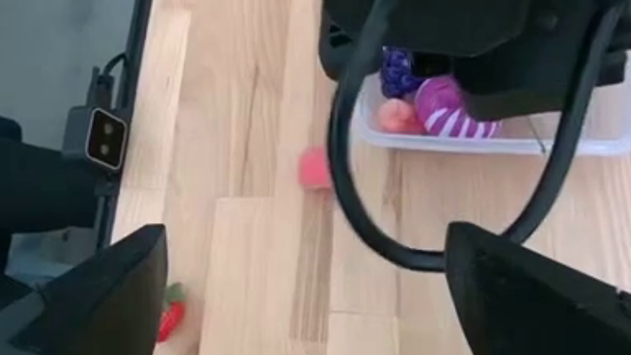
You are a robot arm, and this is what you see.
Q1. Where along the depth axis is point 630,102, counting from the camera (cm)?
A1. It's 35.7 cm away.

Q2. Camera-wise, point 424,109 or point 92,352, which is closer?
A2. It looks like point 92,352 is nearer.

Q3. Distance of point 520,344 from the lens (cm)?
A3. I'd say 8.5 cm.

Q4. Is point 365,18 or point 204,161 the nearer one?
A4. point 365,18

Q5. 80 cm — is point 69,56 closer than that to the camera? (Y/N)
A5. N

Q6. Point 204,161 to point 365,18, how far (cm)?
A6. They're about 28.8 cm apart.

